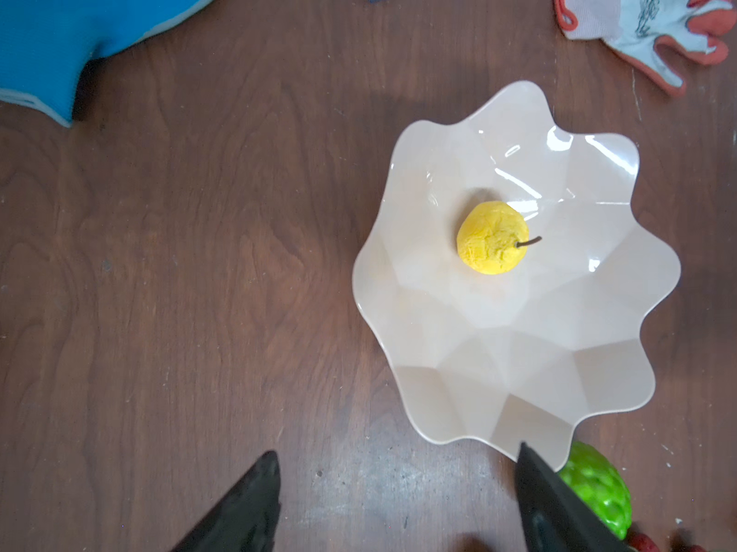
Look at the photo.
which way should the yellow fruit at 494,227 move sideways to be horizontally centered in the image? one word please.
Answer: Left
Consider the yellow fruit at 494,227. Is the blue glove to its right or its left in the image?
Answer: Left
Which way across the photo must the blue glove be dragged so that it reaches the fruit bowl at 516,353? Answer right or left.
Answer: Right
